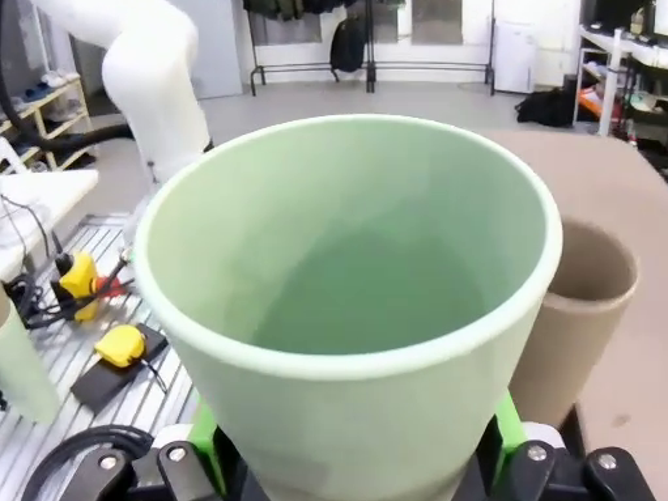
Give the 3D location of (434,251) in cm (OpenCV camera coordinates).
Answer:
(2.7, 0.0, 12.4)

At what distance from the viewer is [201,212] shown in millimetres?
106

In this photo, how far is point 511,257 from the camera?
97mm

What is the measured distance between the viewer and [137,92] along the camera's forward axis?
52.8 cm

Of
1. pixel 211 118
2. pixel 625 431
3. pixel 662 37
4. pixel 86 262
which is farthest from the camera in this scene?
pixel 211 118

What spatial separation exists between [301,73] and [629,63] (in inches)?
106.41

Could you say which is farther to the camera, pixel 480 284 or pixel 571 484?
pixel 480 284

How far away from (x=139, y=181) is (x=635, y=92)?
3.079 m

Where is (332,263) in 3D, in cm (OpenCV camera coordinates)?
(0.0, 0.4, 13.6)

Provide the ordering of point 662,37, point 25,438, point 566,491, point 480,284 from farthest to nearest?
point 662,37 → point 25,438 → point 480,284 → point 566,491

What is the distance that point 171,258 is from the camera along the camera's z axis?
9.7 cm

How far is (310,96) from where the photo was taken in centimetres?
370.6

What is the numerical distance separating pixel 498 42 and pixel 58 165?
3.429 meters

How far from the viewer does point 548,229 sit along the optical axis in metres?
0.076

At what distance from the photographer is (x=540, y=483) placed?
83mm

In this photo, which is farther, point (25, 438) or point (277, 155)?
point (25, 438)

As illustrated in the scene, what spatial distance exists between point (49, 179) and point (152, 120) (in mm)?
594

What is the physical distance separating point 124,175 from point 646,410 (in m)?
2.990

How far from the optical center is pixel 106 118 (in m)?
3.862

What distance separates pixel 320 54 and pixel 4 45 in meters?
2.553

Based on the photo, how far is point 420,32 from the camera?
11.987 feet

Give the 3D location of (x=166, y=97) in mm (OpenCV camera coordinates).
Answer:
(-214, -194, 559)

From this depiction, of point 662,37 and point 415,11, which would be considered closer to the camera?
point 662,37
